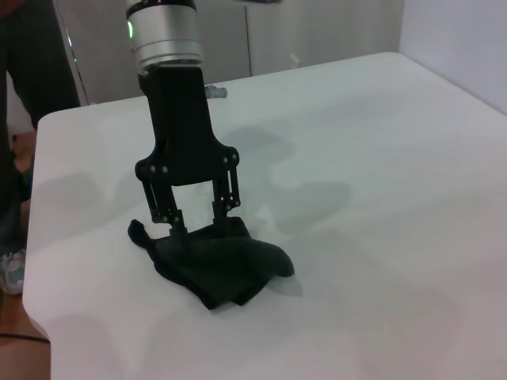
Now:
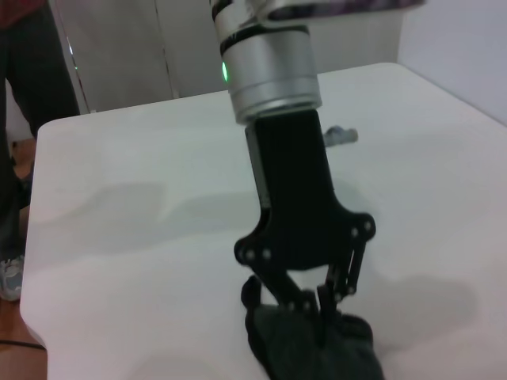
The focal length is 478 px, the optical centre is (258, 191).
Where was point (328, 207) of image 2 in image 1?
moved
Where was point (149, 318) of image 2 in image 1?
[151, 309]
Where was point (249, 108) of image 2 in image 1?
moved
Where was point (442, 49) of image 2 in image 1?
[444, 37]
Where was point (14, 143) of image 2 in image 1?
[14, 136]
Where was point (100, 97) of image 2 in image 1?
[99, 90]
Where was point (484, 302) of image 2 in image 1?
[487, 291]
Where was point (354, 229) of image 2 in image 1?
moved
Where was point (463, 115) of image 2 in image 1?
[465, 104]
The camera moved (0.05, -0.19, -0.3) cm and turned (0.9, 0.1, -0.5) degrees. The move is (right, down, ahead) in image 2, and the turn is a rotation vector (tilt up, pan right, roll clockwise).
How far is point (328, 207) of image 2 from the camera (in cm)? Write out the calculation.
Same point in image 1: it moved, so can't triangulate
Depth by eye ≈ 27.4 cm
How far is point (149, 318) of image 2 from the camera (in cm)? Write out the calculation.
Same point in image 1: (151, 309)
Lens distortion: small
With the camera's turn undone = (151, 309) rotated by (-0.9, -0.1, 0.5) degrees = (149, 316)
Disparity in y = 316 - 318 = -2 px, too small to triangulate
Depth by eye ≈ 39.3 cm
